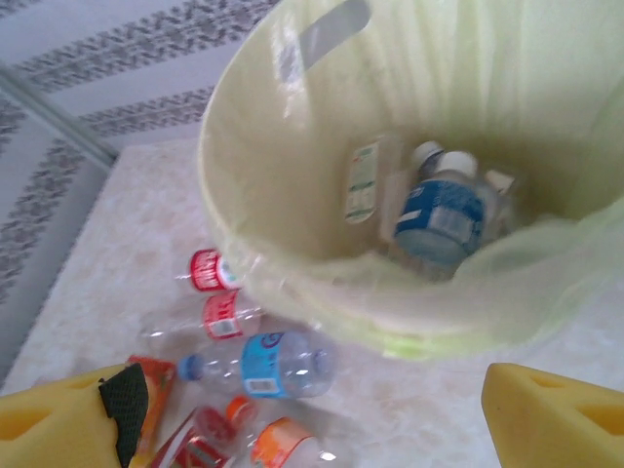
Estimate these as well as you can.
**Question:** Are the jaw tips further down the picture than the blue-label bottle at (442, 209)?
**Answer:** yes

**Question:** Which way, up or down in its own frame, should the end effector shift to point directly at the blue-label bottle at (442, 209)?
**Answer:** down

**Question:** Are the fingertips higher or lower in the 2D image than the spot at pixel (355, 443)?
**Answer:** higher

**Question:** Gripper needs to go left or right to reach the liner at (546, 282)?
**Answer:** right

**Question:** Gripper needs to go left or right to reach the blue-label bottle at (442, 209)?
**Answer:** right

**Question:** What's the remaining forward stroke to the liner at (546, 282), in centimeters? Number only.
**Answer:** 3.9

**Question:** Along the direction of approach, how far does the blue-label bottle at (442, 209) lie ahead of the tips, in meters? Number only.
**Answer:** 0.196

